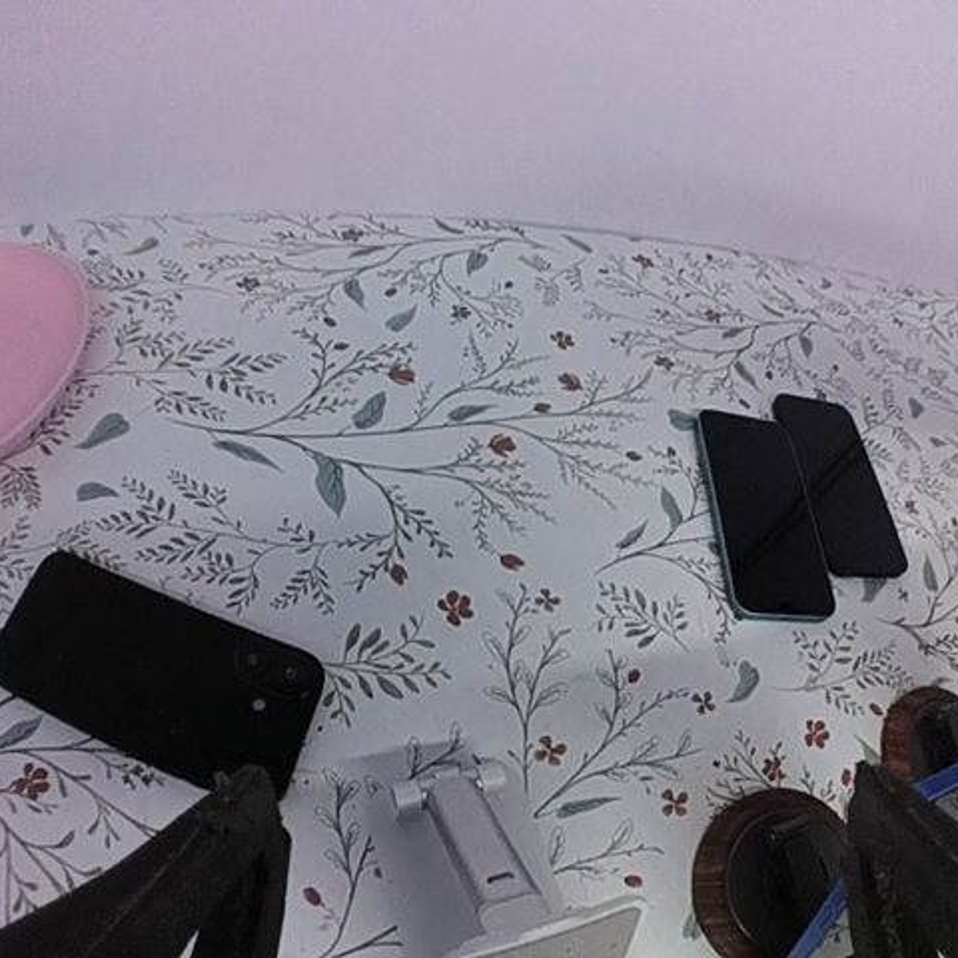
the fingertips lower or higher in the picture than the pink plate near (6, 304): lower
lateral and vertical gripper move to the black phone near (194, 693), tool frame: left 0.151 meters; down 0.099 meters
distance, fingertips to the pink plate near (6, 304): 0.440 meters
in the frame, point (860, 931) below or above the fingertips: below
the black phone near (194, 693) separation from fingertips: 0.214 meters
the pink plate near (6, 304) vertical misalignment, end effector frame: up 0.043 meters
